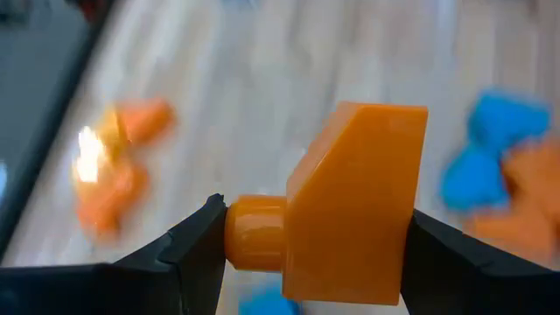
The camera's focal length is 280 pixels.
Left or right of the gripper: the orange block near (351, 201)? For the orange block near (351, 201), it's right.
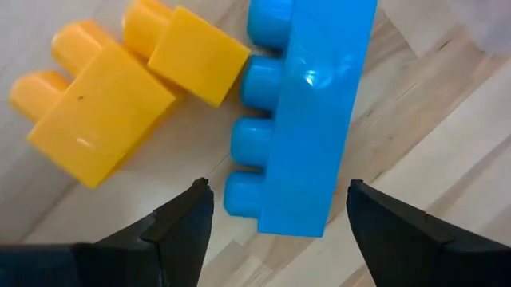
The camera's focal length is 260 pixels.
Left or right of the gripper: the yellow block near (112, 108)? For the yellow block near (112, 108), it's left.
